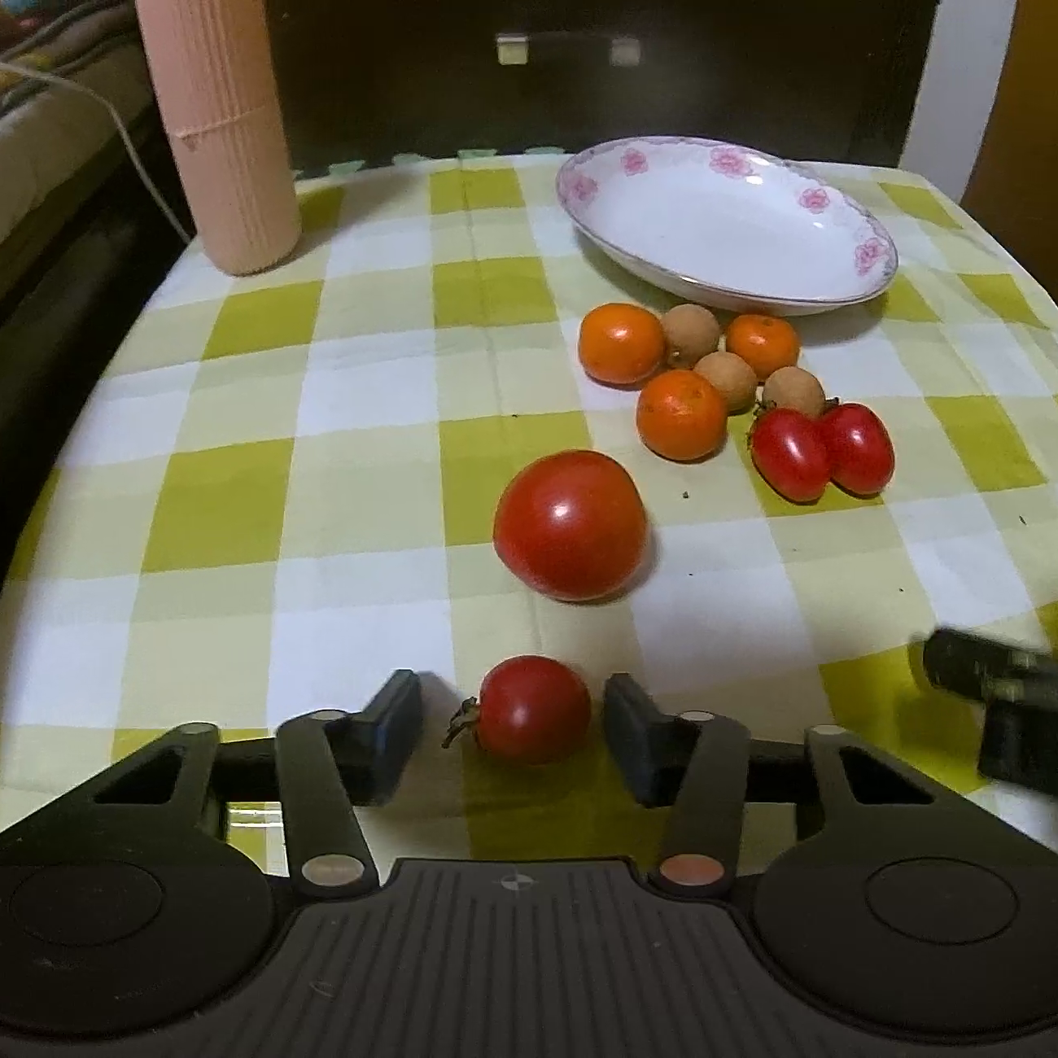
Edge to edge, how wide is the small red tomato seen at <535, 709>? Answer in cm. 2.9 cm.
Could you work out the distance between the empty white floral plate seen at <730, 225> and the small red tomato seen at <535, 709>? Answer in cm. 28.6 cm.
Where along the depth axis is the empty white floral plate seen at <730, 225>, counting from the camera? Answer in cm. 28.8 cm.
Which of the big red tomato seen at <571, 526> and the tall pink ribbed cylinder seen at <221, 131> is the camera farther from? The tall pink ribbed cylinder.
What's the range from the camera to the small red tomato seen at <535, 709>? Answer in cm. 14.0 cm.
